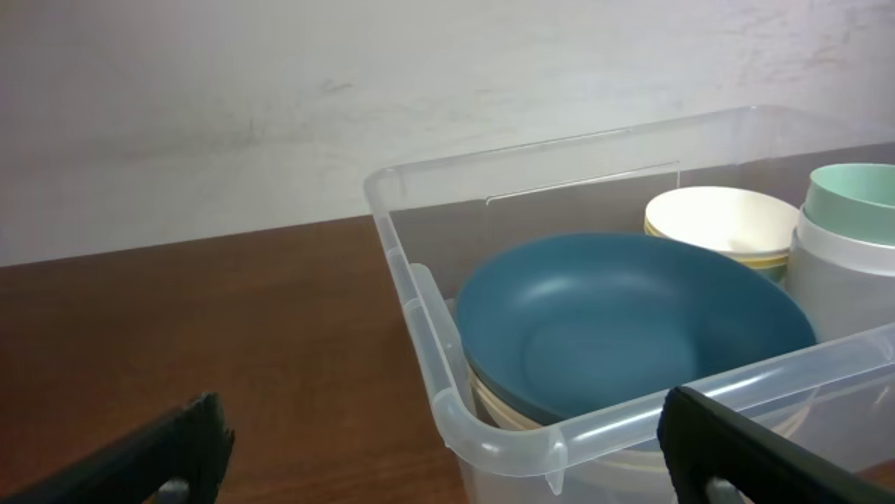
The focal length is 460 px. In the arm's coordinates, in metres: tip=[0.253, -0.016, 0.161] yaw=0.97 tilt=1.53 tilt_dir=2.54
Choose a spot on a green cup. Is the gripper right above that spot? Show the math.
Green cup: at (849, 203)
Going straight down, the gripper lands: below the picture
Offset right in the picture ≈ 0.226 m
Offset up in the picture ≈ 0.171 m
Picture right, in the arm's axes = (cos(yaw), sin(yaw)) = (cos(0.97), sin(0.97)) = (0.565, 0.825)
Picture up, in the arm's axes = (-sin(yaw), cos(yaw)) = (-0.825, 0.565)
Move = offset right × picture right + offset up × picture up = 0.226 × (0.565, 0.825) + 0.171 × (-0.825, 0.565) = (-0.013, 0.283) m
New position = tip + move = (0.253, -0.016) + (-0.013, 0.283) = (0.240, 0.267) m
Distance to move = √((-0.013)² + 0.283²) = 0.283 m
Lined up (within 0.02 m)? 0.283 ≥ 0.02, so no
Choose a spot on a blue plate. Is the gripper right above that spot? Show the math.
Blue plate: at (604, 317)
Going straight down, the gripper lands: below the picture
Offset right in the picture ≈ 0.106 m
Offset up in the picture ≈ 0.210 m
Picture right, in the arm's axes = (cos(yaw), sin(yaw)) = (cos(0.97), sin(0.97)) = (0.565, 0.825)
Picture up, in the arm's axes = (-sin(yaw), cos(yaw)) = (-0.825, 0.565)
Move = offset right × picture right + offset up × picture up = 0.106 × (0.565, 0.825) + 0.210 × (-0.825, 0.565) = (-0.113, 0.206) m
New position = tip + move = (0.253, -0.016) + (-0.113, 0.206) = (0.140, 0.190) m
Distance to move = √((-0.113)² + 0.206²) = 0.235 m
Lined up (within 0.02 m)? 0.235 ≥ 0.02, so no
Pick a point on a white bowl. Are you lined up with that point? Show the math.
White bowl: at (732, 221)
Going straight down, the gripper lands: below the picture
Offset right in the picture ≈ 0.246 m
Offset up in the picture ≈ 0.302 m
Picture right, in the arm's axes = (cos(yaw), sin(yaw)) = (cos(0.97), sin(0.97)) = (0.565, 0.825)
Picture up, in the arm's axes = (-sin(yaw), cos(yaw)) = (-0.825, 0.565)
Move = offset right × picture right + offset up × picture up = 0.246 × (0.565, 0.825) + 0.302 × (-0.825, 0.565) = (-0.110, 0.374) m
New position = tip + move = (0.253, -0.016) + (-0.110, 0.374) = (0.143, 0.358) m
Distance to move = √((-0.110)² + 0.374²) = 0.390 m
Lined up (within 0.02 m)? 0.390 ≥ 0.02, so no
